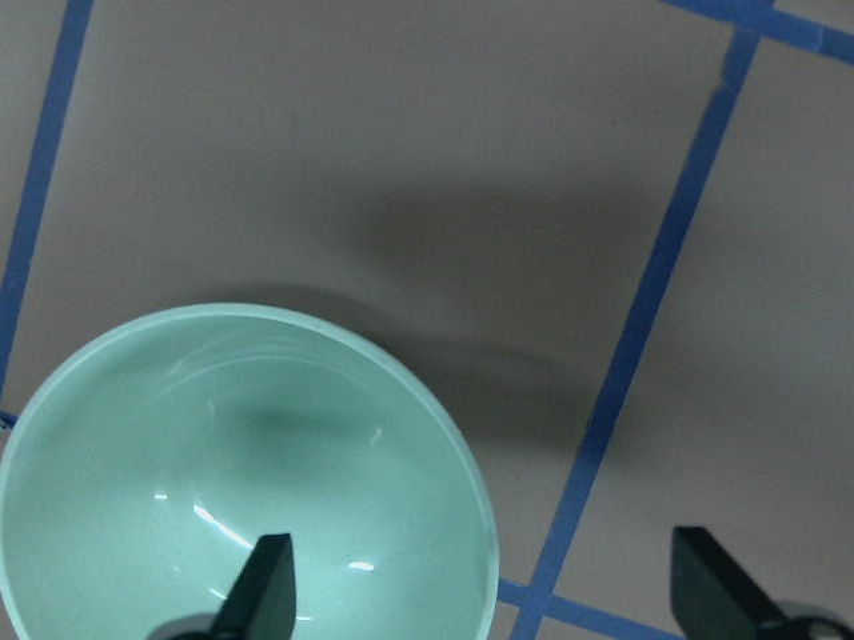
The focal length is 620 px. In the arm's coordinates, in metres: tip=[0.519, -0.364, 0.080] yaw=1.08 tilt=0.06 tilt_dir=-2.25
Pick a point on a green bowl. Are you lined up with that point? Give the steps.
Green bowl: at (208, 427)
Spot straight below the gripper: (476, 451)
Error right in the image ≈ -0.099 m
Error up in the image ≈ 0.014 m
Image right, in the arm's axes = (cos(yaw), sin(yaw)) = (cos(1.08), sin(1.08)) = (0.471, 0.882)
Image up, in the arm's axes = (-sin(yaw), cos(yaw)) = (-0.882, 0.471)
Move = error right · image right + error up · image up = -0.099 · (0.471, 0.882) + 0.014 · (-0.882, 0.471) = (-0.059, -0.081) m
Target = tip + move = (0.519, -0.364) + (-0.059, -0.081) = (0.460, -0.445) m
Length of the move = √((-0.059)² + (-0.081)²) = 0.100 m
Lined up (within 0.02 m)? 0.100 ≥ 0.02, so no
